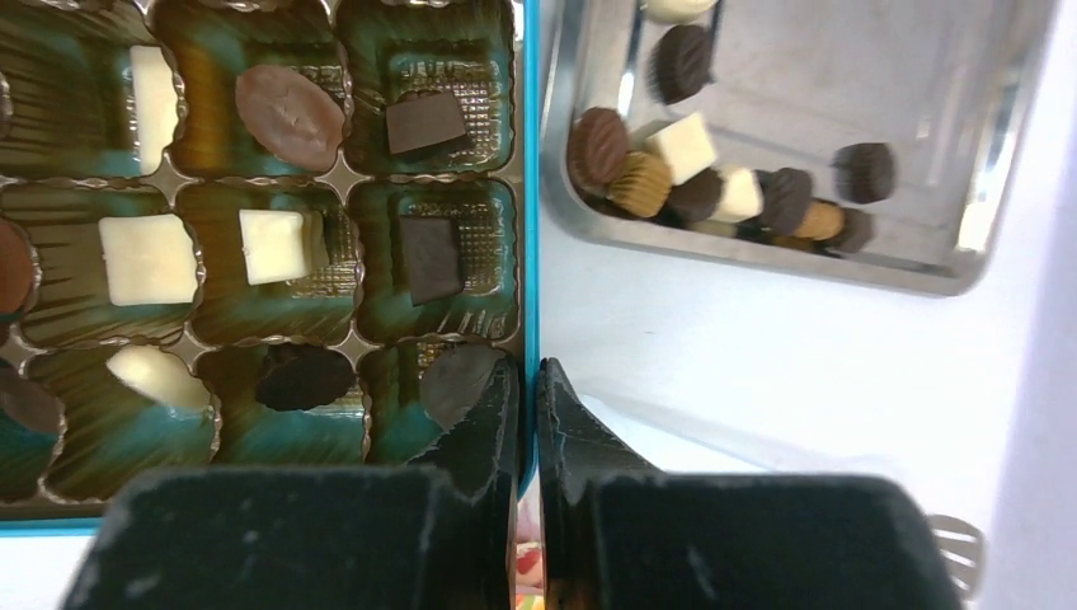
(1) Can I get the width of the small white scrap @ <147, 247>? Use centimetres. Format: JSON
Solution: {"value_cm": 2.5}
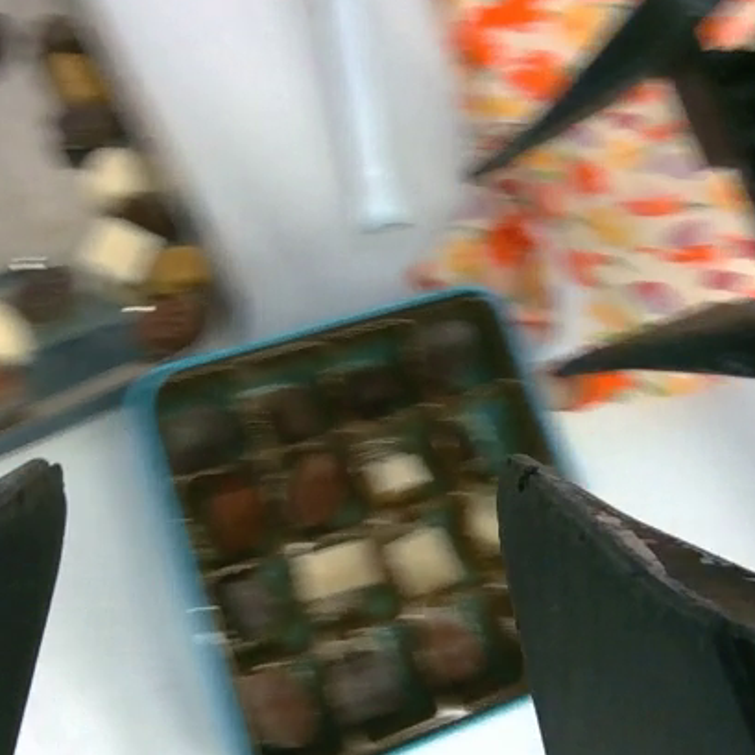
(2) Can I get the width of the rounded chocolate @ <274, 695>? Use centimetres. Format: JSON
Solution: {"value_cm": 3.0}
